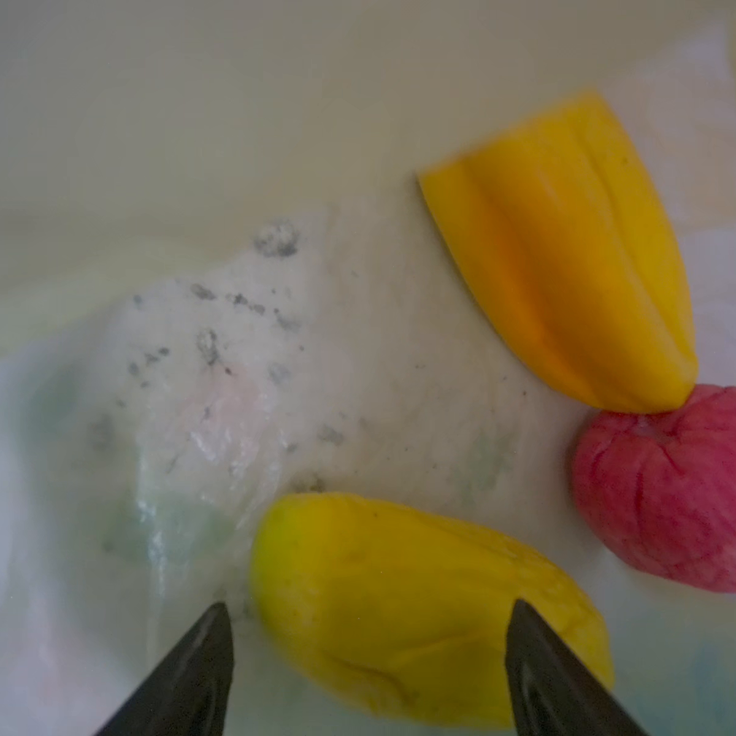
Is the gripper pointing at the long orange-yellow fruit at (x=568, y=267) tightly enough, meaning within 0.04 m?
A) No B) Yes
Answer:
A) No
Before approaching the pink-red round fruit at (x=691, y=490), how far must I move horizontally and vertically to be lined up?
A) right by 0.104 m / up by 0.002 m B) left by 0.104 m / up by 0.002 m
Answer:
A) right by 0.104 m / up by 0.002 m
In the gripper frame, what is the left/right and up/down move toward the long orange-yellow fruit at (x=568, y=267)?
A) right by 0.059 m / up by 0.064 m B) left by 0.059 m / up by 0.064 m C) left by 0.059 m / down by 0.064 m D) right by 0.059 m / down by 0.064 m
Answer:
A) right by 0.059 m / up by 0.064 m
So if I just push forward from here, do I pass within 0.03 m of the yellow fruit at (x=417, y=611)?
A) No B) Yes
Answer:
B) Yes
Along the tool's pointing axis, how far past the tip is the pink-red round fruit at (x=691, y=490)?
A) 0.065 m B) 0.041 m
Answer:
B) 0.041 m
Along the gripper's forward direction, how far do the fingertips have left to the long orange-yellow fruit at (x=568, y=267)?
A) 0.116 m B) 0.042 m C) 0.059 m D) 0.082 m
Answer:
C) 0.059 m
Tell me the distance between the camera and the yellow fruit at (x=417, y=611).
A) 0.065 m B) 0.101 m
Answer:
B) 0.101 m
